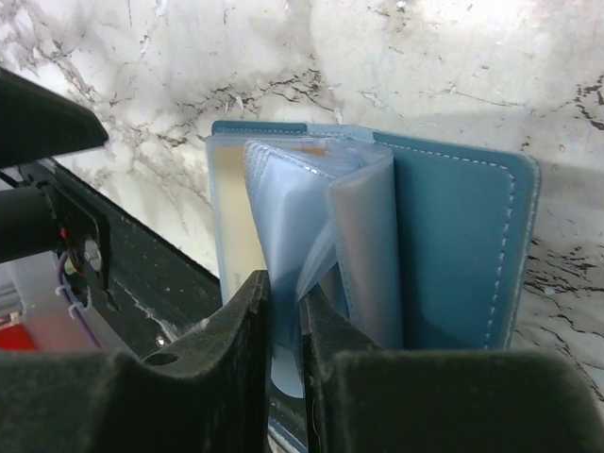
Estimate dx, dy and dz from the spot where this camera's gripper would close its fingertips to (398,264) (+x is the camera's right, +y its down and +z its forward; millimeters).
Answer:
(36, -8, -21)

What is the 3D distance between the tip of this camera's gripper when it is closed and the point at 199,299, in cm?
12.1

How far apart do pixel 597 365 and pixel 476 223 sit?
5.1 centimetres

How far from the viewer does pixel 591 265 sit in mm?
105

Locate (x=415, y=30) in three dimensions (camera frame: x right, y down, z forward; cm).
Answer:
(3.4, -5.8, 12.1)

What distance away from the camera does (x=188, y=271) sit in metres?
0.254

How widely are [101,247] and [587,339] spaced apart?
0.323m

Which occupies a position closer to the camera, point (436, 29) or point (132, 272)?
point (436, 29)

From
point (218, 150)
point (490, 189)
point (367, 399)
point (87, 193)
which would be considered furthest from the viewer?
point (87, 193)

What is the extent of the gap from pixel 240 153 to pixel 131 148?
0.128 metres

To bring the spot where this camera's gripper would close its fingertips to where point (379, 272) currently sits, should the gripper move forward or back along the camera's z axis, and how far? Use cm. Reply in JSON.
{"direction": "back", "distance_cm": 3.0}

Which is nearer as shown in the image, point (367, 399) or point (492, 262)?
point (367, 399)

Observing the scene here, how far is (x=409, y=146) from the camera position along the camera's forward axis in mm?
123

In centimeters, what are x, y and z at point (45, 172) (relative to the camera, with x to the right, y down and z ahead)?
(-24.8, -5.3, 39.3)

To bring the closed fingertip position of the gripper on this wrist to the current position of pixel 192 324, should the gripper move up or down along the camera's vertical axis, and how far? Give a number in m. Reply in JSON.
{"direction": "down", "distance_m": 0.044}

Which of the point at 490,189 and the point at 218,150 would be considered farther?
the point at 218,150

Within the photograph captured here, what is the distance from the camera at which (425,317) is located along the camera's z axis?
12.8 cm

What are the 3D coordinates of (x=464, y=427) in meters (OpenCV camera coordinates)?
(0.012, 0.015, 0.030)

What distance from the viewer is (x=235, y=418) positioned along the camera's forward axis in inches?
2.79

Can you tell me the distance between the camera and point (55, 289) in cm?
48.1

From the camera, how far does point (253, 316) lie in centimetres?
9.9

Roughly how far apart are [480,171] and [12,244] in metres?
0.374

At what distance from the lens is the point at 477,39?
110 millimetres

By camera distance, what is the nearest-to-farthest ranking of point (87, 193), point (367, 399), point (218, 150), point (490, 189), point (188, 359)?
point (367, 399) → point (188, 359) → point (490, 189) → point (218, 150) → point (87, 193)

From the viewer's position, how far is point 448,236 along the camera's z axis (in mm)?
116

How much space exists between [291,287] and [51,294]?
49.1 centimetres

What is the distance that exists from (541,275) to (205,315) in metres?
0.193
